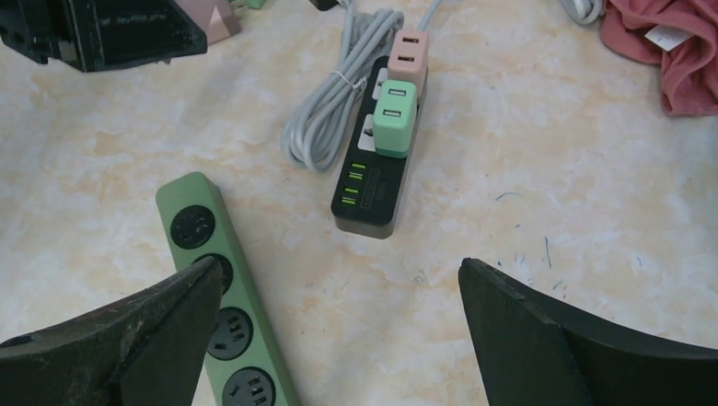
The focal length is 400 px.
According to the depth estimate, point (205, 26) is 270mm from the camera.
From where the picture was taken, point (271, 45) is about 415mm away.
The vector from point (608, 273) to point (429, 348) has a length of 148mm.
